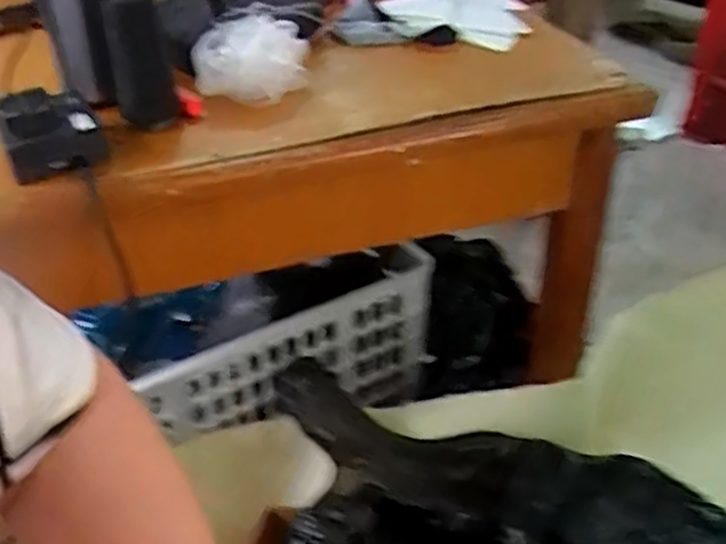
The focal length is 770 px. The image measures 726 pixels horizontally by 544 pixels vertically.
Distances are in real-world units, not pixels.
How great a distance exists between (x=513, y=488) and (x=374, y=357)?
278 mm

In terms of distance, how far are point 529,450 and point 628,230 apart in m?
0.661

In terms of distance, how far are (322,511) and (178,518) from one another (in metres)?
0.382

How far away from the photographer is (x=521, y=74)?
2.431ft

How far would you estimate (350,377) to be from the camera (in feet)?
3.334

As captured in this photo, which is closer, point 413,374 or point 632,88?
point 632,88

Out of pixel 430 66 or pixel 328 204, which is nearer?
pixel 328 204

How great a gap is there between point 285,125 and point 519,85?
0.251m

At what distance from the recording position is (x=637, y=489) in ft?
2.607

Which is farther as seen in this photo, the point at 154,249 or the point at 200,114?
the point at 200,114

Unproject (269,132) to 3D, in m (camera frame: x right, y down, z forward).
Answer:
(-0.075, -0.112, 0.615)

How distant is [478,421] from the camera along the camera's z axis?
2.812 ft

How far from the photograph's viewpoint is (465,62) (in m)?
0.741

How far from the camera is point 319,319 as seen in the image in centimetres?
93.0

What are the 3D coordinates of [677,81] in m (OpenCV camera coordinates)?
(0.729, -0.442, 1.838)

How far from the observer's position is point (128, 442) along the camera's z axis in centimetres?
34.4

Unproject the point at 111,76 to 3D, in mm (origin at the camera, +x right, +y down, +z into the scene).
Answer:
(-205, -160, 619)

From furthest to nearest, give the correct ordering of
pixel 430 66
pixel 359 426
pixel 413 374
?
pixel 413 374
pixel 359 426
pixel 430 66

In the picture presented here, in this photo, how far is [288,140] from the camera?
60.2 cm

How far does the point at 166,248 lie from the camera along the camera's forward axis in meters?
0.558

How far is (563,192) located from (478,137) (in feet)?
0.354

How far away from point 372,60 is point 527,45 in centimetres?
15.2

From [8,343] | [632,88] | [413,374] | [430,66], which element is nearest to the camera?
[8,343]
